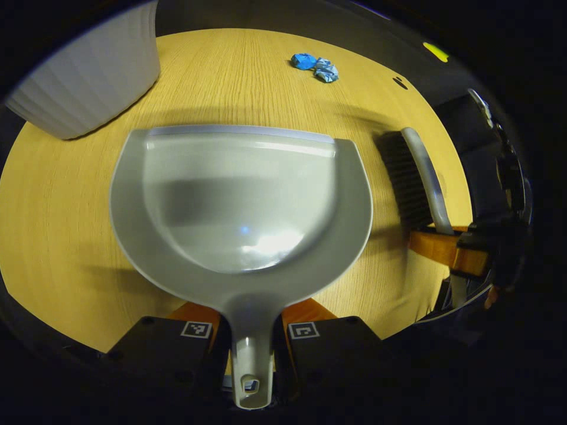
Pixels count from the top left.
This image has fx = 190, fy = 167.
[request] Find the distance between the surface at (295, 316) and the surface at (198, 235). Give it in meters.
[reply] 0.097
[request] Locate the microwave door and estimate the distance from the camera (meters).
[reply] No microwave door visible
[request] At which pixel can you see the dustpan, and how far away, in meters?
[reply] (241, 200), 0.144 m
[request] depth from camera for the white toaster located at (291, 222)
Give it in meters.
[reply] White toaster not visible
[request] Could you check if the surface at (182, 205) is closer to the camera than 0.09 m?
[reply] Nope
